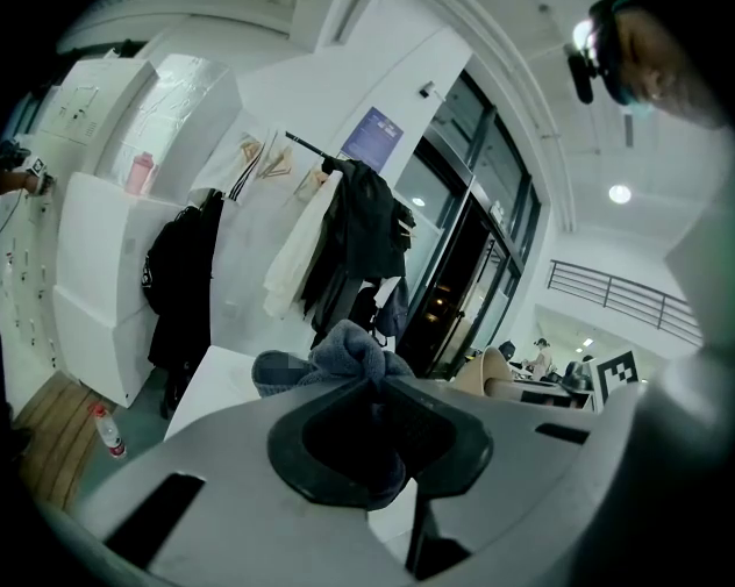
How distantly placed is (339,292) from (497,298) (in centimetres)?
320.8

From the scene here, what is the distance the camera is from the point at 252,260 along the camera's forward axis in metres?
0.919

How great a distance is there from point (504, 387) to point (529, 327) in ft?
15.650

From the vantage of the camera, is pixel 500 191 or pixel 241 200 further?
pixel 500 191

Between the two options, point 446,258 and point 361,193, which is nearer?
point 361,193

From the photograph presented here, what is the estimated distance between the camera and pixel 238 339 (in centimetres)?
99.7

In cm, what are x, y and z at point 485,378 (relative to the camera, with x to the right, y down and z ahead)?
(15.7, 11.5, 19.6)

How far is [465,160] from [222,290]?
9.644 feet

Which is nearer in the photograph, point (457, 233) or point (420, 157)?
point (420, 157)

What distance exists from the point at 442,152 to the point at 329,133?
1291 millimetres

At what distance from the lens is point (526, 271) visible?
2.892 meters

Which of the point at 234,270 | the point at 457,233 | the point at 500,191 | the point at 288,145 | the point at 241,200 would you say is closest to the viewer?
the point at 241,200

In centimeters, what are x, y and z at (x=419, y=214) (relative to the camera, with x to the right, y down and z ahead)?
(53.6, -82.4, 169.1)

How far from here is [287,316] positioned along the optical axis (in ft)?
3.603

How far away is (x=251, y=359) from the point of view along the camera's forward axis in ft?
1.178

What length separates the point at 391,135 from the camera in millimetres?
978

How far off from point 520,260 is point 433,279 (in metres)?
2.562

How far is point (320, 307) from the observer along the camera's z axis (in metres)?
0.813

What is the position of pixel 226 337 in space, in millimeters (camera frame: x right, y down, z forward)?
(-916, 288, 950)

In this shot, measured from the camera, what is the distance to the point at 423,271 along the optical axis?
1.904 m

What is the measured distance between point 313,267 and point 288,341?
1.843ft

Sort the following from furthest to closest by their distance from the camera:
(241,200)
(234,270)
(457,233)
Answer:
(457,233) → (234,270) → (241,200)

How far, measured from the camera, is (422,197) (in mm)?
1716
